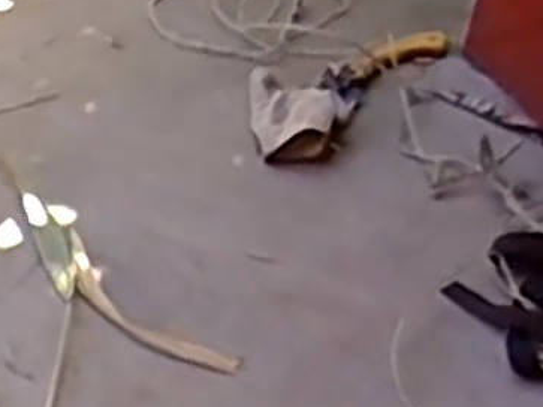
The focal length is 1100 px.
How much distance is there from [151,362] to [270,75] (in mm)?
520

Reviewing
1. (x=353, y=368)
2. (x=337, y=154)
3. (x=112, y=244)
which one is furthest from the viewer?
(x=337, y=154)

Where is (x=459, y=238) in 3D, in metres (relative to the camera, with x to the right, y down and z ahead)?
(0.220, 0.041, 1.353)

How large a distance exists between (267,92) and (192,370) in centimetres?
49.1

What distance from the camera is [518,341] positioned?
1.234m

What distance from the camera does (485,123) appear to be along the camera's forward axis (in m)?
1.555

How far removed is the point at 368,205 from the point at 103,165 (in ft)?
1.137

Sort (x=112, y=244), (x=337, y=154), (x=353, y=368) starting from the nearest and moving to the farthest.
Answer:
(x=353, y=368), (x=112, y=244), (x=337, y=154)

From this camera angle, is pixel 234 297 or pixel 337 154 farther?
pixel 337 154

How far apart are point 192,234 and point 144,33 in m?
0.478

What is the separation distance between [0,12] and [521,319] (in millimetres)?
1001

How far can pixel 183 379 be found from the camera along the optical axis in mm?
1190

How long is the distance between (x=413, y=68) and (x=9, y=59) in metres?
0.624

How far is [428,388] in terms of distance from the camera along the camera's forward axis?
117.1 centimetres

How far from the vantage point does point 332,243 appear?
1.362 meters

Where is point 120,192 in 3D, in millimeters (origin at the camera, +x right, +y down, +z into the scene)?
(-194, -14, 1410)

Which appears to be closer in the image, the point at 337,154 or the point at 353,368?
the point at 353,368

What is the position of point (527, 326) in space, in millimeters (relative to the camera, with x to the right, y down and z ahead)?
(271, 131, 1239)

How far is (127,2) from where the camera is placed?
1.809 m

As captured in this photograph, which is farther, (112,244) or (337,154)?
(337,154)

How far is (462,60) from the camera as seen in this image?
1.643 meters

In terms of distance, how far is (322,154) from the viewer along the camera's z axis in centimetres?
146.0

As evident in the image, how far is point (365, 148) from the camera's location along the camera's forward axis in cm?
150.2
